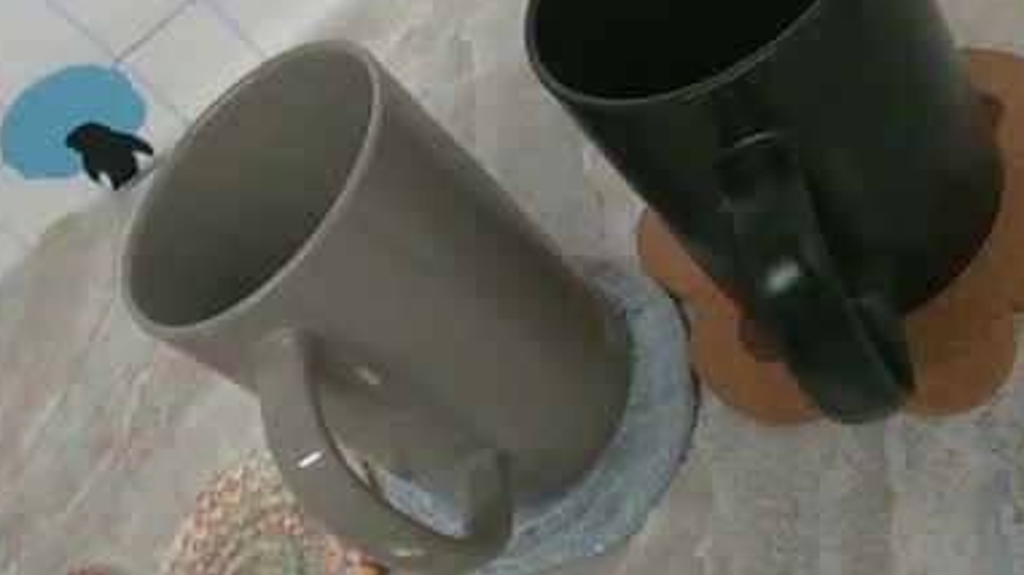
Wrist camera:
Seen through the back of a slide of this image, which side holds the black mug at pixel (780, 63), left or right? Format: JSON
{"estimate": "left"}
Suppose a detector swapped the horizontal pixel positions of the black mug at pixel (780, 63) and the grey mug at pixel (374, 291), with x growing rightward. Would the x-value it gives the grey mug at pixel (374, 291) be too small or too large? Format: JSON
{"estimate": "too large"}
